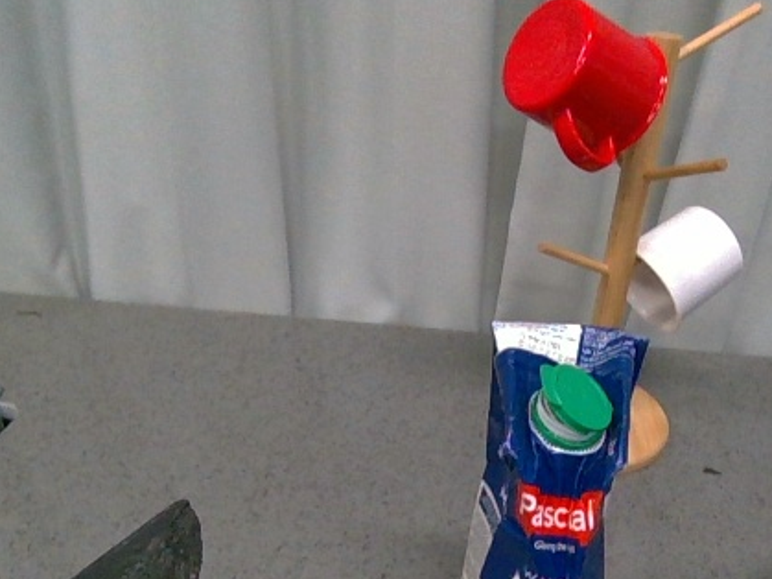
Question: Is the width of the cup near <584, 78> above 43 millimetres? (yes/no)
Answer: Yes.

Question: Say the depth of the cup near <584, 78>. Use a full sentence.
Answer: The cup near <584, 78> sits 39.2 centimetres from the camera.

